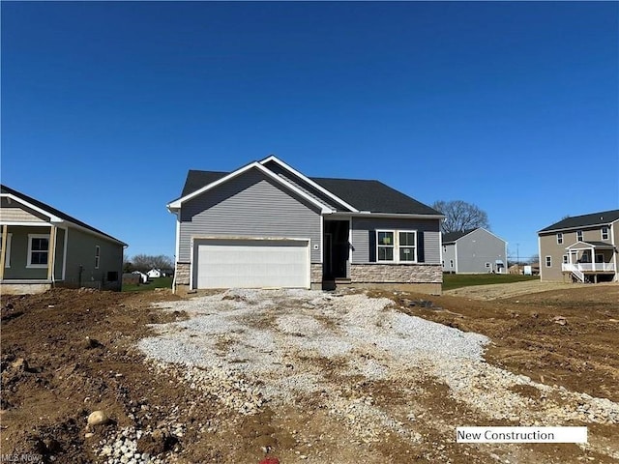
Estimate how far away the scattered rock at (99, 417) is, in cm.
466.2
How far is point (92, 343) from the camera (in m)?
7.926
